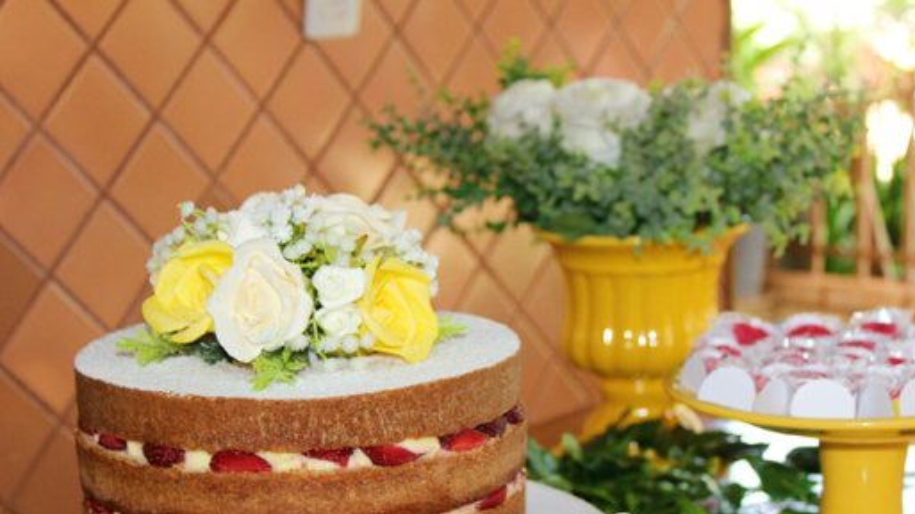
Quick check: the yellow ceramic urn wider than 0.07 m?
A. Yes
B. No
A
I'd like the distance from the camera to the yellow ceramic urn.
A. 1.53 m
B. 0.48 m
C. 0.86 m
A
Depth estimate for the naked layered cake, please.
A. 0.48 m
B. 0.99 m
B
